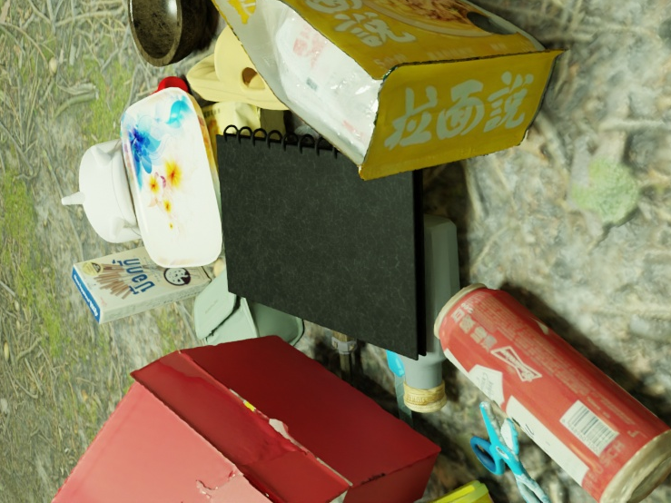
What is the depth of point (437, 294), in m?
0.668
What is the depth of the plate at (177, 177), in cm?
89.6
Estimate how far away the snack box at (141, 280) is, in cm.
101.4
